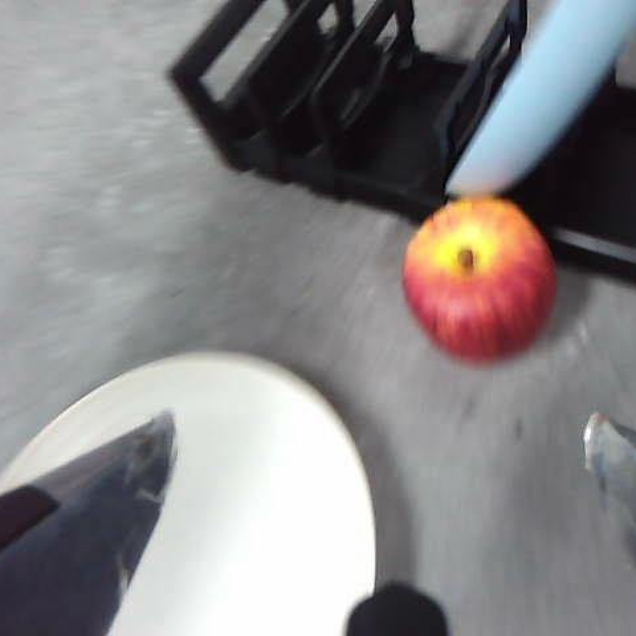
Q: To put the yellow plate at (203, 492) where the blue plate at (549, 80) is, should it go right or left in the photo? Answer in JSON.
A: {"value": "right"}
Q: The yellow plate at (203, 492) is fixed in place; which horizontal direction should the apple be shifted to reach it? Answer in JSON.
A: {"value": "left"}
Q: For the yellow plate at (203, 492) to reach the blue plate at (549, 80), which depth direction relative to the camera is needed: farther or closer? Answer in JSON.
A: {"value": "closer"}
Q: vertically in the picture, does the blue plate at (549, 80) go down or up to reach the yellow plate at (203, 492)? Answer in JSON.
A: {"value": "down"}
